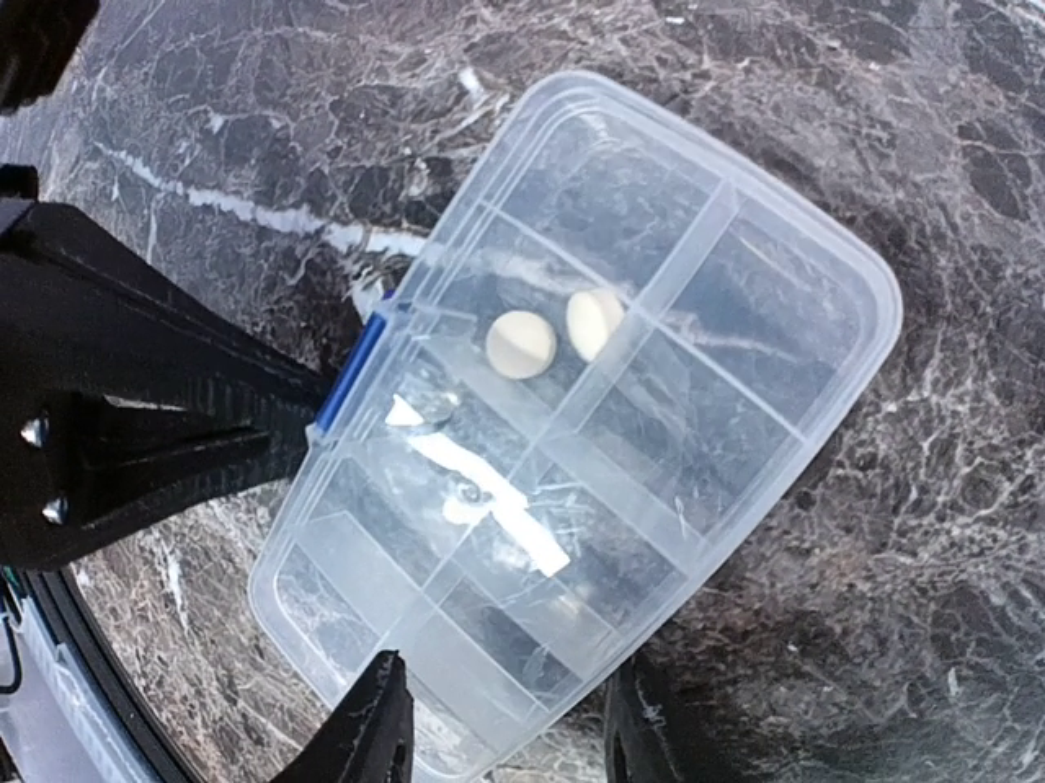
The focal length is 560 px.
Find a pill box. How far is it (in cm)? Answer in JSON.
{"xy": [495, 529], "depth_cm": 10.8}
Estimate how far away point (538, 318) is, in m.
0.103
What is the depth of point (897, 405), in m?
0.078
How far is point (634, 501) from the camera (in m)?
0.097
